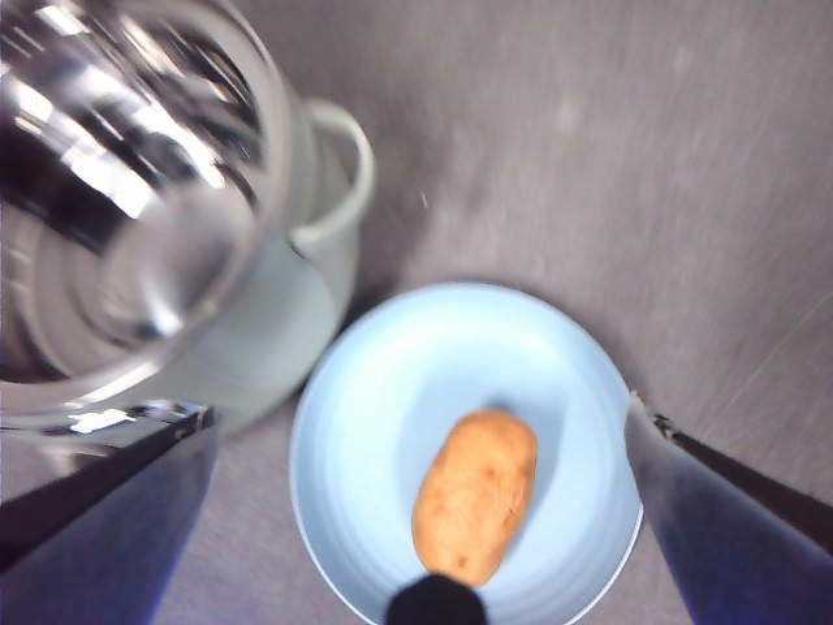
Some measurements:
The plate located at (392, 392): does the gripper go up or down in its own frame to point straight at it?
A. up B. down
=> B. down
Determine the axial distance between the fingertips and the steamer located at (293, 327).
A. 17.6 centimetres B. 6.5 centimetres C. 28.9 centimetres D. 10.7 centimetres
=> A. 17.6 centimetres
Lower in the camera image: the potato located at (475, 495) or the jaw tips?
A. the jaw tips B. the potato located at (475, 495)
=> B. the potato located at (475, 495)
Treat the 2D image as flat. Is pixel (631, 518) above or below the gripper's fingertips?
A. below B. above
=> A. below
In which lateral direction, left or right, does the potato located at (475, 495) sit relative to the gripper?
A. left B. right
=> B. right
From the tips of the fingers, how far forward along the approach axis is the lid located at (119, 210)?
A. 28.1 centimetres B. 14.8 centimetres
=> A. 28.1 centimetres
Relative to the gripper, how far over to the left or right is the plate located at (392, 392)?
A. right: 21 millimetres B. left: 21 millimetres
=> B. left: 21 millimetres
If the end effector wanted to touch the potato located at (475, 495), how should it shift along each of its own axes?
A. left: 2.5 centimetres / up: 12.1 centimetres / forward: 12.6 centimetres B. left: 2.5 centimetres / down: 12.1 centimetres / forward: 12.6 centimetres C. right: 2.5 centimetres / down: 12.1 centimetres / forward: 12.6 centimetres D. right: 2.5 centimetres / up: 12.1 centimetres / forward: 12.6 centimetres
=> C. right: 2.5 centimetres / down: 12.1 centimetres / forward: 12.6 centimetres
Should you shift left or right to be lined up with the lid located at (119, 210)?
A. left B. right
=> A. left
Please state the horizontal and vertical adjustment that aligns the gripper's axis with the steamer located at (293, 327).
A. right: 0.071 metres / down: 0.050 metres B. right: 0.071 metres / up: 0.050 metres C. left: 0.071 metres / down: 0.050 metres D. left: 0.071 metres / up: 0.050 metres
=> C. left: 0.071 metres / down: 0.050 metres
